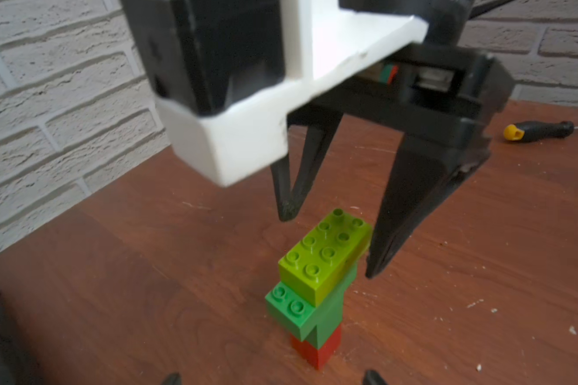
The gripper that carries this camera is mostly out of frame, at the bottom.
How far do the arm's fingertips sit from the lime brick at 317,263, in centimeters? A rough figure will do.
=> 9 centimetres.
